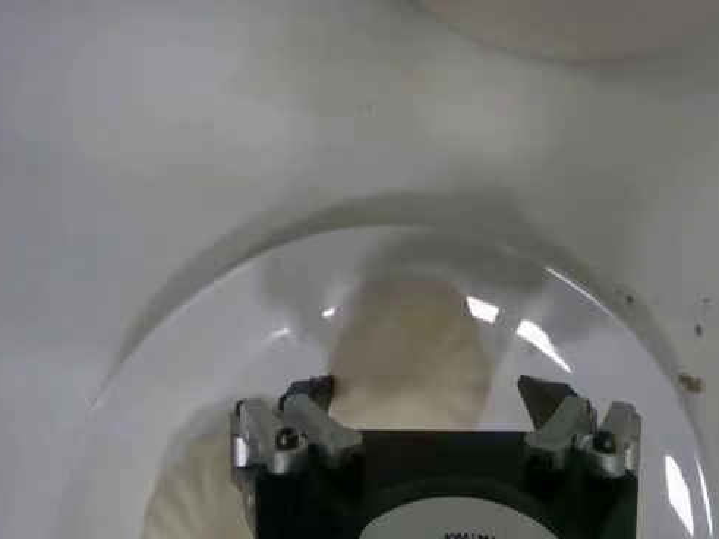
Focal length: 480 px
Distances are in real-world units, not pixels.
Measure the point at <293, 28> to the point at <120, 308>, straight line.
Answer: 17.3 centimetres
please estimate depth for the point at <293, 28>
Answer: 26.3 centimetres
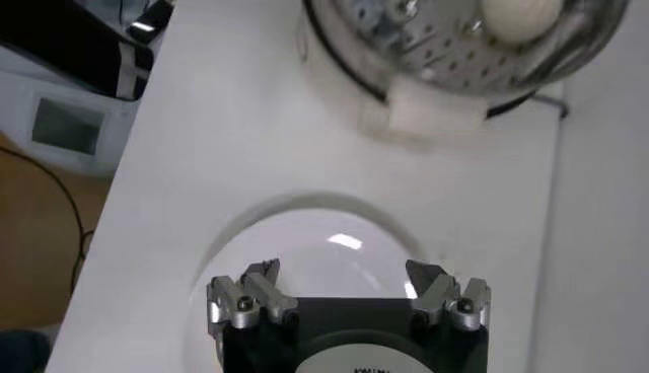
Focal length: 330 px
Measure the point at <144, 281> to the point at <22, 272>, straight line.
Answer: 96.9 centimetres
please estimate depth for the point at <258, 183>
Answer: 43.9 centimetres
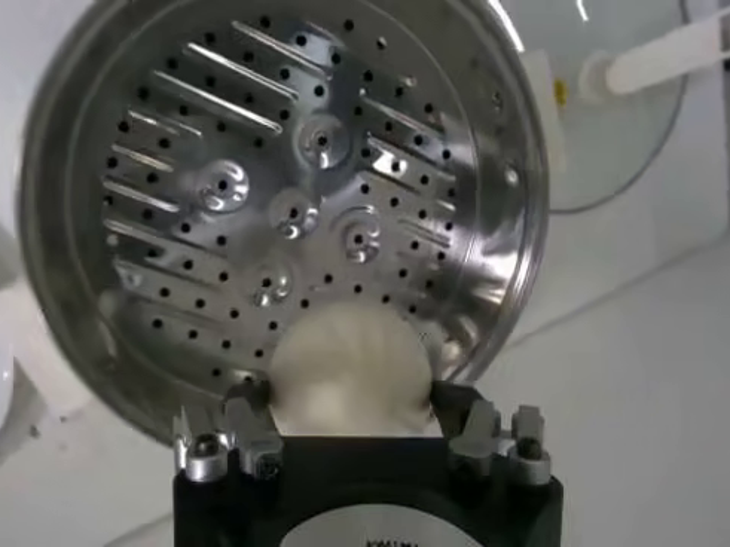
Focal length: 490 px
Measure the point at <186, 433> to the point at <516, 213>, straight line.
Answer: 25.2 centimetres
please estimate depth for the point at <186, 482>
Answer: 13.8 centimetres
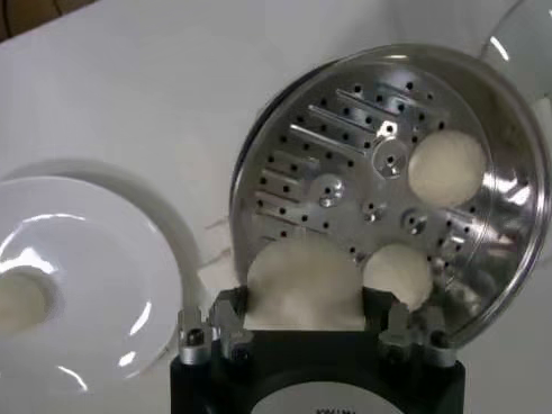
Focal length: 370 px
Measure the point at <382, 221> to the point at <132, 106>, straight line.
Answer: 34.0 centimetres
please estimate depth for the point at <382, 221>
Answer: 39.4 centimetres
